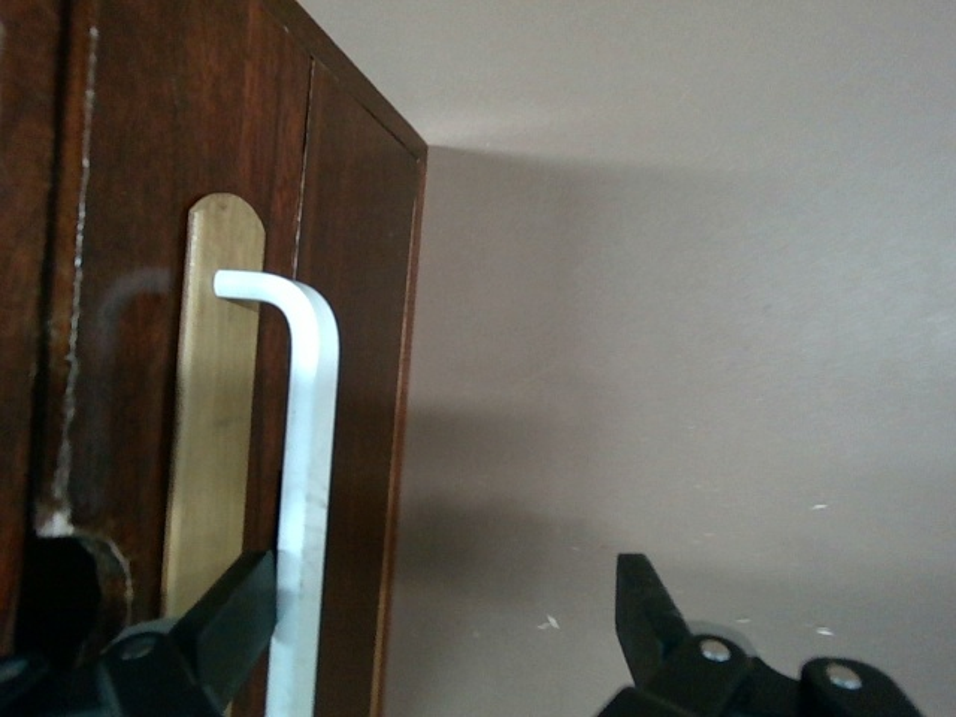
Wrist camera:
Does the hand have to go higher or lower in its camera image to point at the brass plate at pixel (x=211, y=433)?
up
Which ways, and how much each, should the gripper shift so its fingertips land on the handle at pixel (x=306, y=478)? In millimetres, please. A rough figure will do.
left 32mm, up 37mm, back 23mm
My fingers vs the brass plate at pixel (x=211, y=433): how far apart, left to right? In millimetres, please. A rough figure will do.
left 57mm
